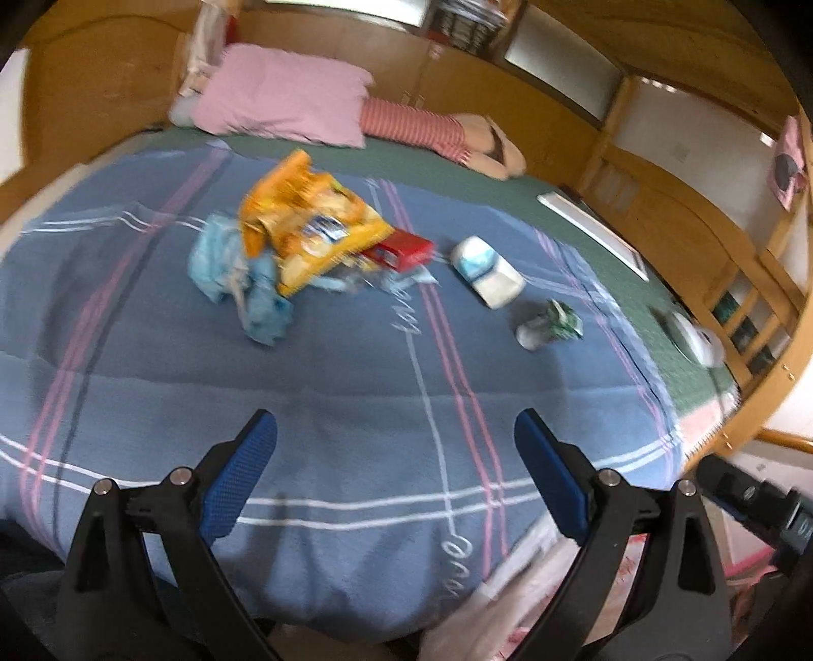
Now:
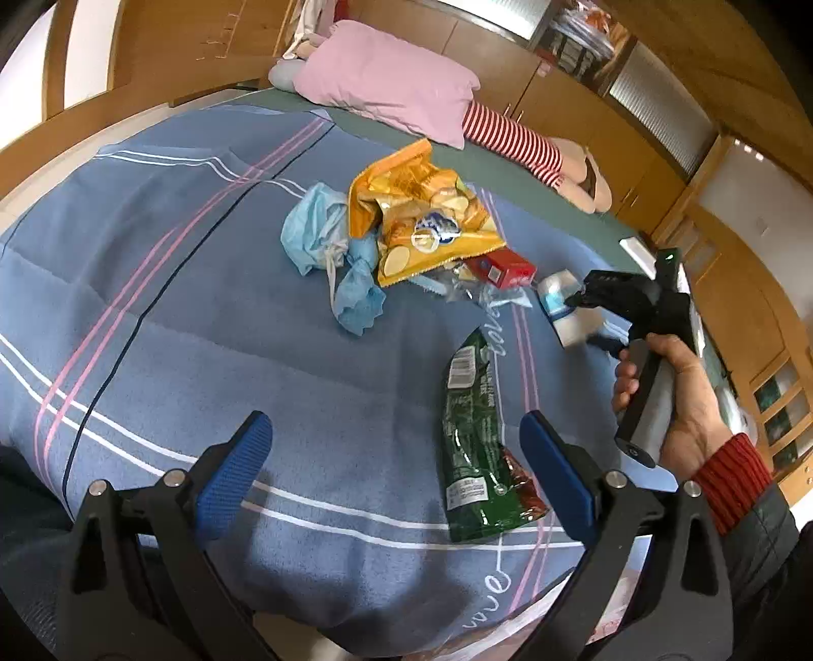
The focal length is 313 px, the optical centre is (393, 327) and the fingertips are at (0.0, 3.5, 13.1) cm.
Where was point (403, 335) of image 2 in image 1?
[313, 336]
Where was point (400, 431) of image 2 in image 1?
[322, 423]
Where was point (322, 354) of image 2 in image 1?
[241, 369]
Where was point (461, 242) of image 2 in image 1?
[352, 238]
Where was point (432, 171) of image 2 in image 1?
[309, 178]
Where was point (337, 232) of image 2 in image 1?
[237, 256]
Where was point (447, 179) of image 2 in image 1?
[323, 182]
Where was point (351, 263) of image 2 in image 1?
[255, 281]
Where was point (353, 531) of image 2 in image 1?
[299, 520]
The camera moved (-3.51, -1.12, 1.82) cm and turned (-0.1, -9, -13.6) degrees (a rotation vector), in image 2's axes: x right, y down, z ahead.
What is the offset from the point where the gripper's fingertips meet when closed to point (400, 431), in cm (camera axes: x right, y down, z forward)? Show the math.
In image 1: (322, 423)
Lens distortion: too large to triangulate
Estimated depth ≈ 19.4 cm
Right of the camera ≈ 0.4 cm
Down from the camera ≈ 6.8 cm
From the fingertips = (right, down, depth) − fingertips = (0.4, 6.8, 19.4) − (0.0, 3.5, 13.1) = (0.4, 3.3, 6.3) cm
Between the fingers? no
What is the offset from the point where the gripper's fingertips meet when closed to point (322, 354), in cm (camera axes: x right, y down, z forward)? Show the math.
In image 1: (241, 369)
Lens distortion: too large to triangulate
Estimated depth ≈ 21.1 cm
Right of the camera = (x − centre x) × depth / focal length = (322 − 393) × 21.1 / 313 = -4.8 cm
Down from the camera = (y − centre y) × depth / focal length = (354 − 327) × 21.1 / 313 = 1.8 cm
From the fingertips = (right, down, depth) − fingertips = (-4.8, 1.8, 21.1) − (0.0, 3.5, 13.1) = (-4.8, -1.7, 8.0) cm
Between the fingers? no
